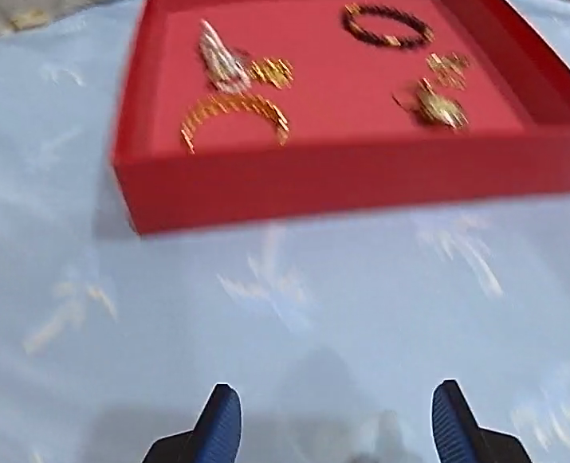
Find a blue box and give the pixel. blue box not found
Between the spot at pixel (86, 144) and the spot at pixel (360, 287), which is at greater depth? the spot at pixel (86, 144)
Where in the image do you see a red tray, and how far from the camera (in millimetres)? (333, 182), 209 mm
